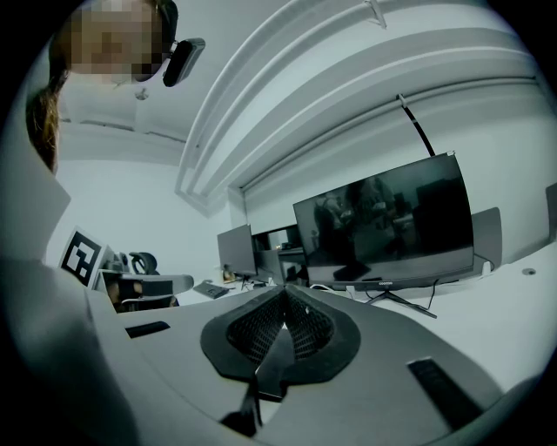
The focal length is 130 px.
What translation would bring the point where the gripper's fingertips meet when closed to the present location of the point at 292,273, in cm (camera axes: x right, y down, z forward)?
(10.3, 43.7, 108.1)

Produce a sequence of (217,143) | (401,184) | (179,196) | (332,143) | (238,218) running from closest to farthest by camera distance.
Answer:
(401,184)
(332,143)
(217,143)
(238,218)
(179,196)

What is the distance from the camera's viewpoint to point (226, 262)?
1125 mm

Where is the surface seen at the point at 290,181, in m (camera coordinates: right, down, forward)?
(0.066, -0.352, 1.110)

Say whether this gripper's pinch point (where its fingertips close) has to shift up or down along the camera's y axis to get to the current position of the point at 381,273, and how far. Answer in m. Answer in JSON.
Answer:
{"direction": "down", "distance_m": 0.115}

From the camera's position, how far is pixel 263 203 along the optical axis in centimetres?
135.0

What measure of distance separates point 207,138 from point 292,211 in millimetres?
2188

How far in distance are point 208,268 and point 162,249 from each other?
2.311 ft

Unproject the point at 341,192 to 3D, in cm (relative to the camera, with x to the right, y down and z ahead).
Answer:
(20.6, -10.5, 43.1)

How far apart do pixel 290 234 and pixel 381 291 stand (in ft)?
3.003

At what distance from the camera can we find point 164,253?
4.485 ft

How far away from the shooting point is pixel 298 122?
77.7cm

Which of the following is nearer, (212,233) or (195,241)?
(195,241)

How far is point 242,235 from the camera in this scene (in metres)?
0.923

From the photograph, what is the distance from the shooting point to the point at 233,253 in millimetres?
1024

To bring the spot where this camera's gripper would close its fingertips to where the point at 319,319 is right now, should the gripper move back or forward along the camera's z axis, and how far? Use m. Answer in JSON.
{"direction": "back", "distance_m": 0.042}

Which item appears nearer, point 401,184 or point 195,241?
point 401,184

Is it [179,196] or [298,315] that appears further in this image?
[179,196]

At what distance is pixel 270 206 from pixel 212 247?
4.113ft

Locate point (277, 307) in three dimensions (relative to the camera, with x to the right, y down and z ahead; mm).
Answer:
(-4, 64, 89)

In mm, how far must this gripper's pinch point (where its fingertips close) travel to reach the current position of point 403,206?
428

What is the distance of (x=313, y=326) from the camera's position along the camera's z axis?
2.66 inches

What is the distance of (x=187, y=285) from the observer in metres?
0.154

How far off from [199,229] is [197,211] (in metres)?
0.292

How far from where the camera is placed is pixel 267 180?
1292mm

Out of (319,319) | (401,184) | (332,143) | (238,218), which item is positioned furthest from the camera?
(238,218)

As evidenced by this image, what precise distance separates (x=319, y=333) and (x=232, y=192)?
1610 mm
